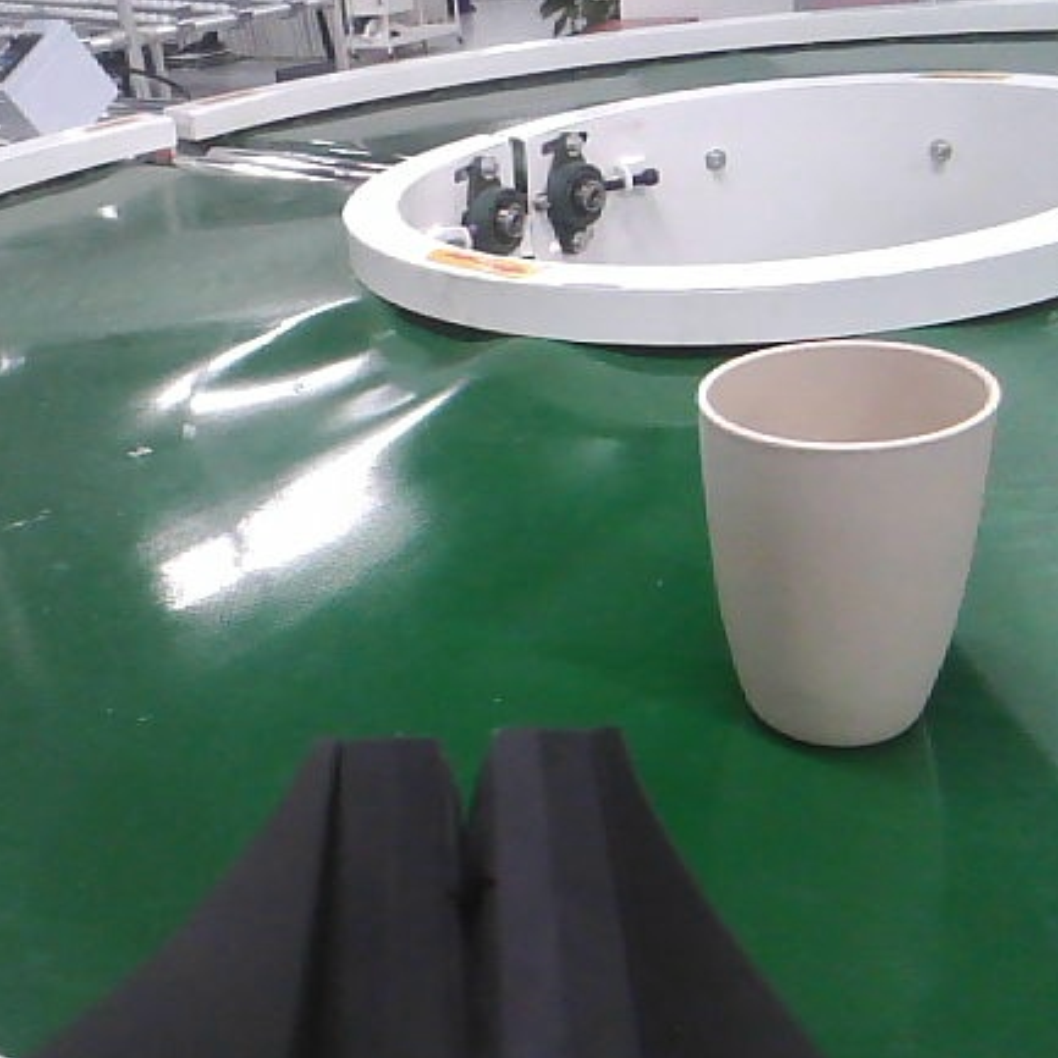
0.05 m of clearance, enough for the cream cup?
No

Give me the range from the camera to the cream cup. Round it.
~0.31 m

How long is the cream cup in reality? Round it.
~0.12 m

